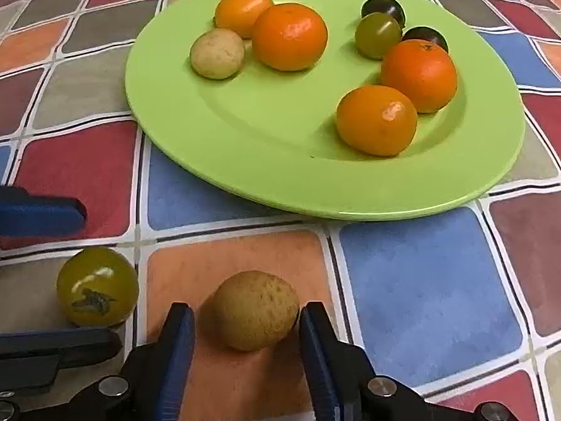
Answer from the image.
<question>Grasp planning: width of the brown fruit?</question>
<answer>Looks like 2.9 cm.</answer>
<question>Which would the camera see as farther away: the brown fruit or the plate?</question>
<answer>I think the plate.</answer>
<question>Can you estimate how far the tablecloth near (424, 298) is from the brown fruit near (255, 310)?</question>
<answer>It comes to 6.8 cm.</answer>
